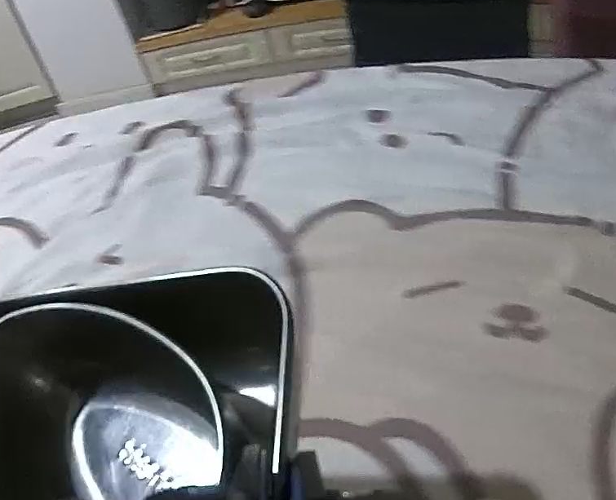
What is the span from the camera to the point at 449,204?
1.400 feet

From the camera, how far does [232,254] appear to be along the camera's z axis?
43.6cm

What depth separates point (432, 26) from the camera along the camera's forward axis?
44.85 inches

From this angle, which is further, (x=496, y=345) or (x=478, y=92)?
(x=478, y=92)

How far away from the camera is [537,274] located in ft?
1.196

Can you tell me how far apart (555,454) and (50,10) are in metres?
2.341

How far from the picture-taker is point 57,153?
615mm

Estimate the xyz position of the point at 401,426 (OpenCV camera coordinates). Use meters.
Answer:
(0.050, 0.093, 0.310)

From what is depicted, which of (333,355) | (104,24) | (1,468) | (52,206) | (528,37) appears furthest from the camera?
(104,24)

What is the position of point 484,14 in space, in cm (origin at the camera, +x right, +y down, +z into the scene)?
(34.3, -46.7, 109.3)

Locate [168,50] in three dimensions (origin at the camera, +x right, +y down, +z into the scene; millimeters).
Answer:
(-516, -766, 2176)

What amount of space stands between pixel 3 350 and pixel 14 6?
2.387 meters

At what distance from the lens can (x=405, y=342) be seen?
34.9 centimetres

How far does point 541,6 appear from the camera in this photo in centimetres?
178.9

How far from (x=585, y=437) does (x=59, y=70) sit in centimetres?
243.8

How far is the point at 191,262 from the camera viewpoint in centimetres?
44.0

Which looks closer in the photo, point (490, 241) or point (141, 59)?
point (490, 241)

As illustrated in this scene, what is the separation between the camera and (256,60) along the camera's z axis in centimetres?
217.6

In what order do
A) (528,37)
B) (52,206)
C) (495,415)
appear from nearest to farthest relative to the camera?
(495,415), (52,206), (528,37)

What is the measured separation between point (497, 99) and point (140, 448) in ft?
1.475

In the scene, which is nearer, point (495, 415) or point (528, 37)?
point (495, 415)

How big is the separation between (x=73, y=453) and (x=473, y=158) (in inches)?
14.70

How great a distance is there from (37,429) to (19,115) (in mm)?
2675
